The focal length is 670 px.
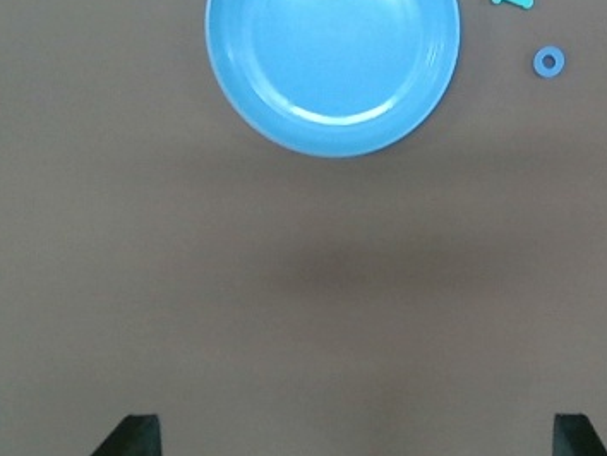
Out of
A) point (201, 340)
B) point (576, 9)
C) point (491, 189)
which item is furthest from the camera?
point (201, 340)

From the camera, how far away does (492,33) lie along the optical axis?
51.1 cm

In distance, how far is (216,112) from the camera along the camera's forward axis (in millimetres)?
563

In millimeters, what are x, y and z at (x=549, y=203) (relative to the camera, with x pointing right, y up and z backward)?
(211, 21, -548)

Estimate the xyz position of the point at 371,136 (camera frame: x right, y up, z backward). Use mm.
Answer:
(56, 75, -535)

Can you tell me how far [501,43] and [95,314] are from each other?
430 millimetres

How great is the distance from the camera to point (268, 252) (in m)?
0.596

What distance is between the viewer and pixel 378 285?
59.2 cm

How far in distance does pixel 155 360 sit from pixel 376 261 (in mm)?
226

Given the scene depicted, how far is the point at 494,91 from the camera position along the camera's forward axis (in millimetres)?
525

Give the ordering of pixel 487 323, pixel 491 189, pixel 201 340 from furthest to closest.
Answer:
pixel 201 340, pixel 487 323, pixel 491 189

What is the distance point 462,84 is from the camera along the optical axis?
0.527 metres

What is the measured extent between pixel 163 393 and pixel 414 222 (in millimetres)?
286

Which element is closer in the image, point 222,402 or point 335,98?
point 335,98

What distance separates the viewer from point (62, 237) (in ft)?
2.028

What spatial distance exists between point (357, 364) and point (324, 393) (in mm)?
43

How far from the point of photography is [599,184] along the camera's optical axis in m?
0.536

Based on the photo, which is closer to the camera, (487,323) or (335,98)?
(335,98)

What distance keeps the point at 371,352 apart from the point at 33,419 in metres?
0.329

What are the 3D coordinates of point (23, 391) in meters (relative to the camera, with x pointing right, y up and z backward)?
(-0.258, -0.151, -0.675)

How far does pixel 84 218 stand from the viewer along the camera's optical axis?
609 millimetres

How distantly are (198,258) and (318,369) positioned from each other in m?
0.149

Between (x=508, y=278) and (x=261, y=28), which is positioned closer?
(x=261, y=28)
